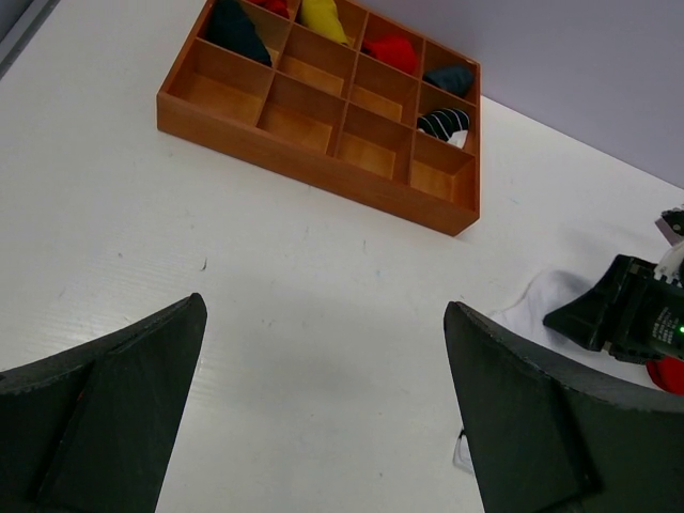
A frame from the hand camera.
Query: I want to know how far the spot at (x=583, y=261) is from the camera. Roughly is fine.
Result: ~568 millimeters.
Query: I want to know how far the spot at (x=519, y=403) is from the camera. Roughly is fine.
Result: ~87 millimeters.
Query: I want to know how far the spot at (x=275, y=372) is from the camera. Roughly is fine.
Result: ~365 millimeters.
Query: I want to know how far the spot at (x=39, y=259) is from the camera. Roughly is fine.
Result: ~333 millimeters.
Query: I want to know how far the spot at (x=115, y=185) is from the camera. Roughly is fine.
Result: ~378 millimeters.
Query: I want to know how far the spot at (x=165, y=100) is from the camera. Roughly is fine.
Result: ~377 millimeters.
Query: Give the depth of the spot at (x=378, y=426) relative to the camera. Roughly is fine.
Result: ~380 millimeters.
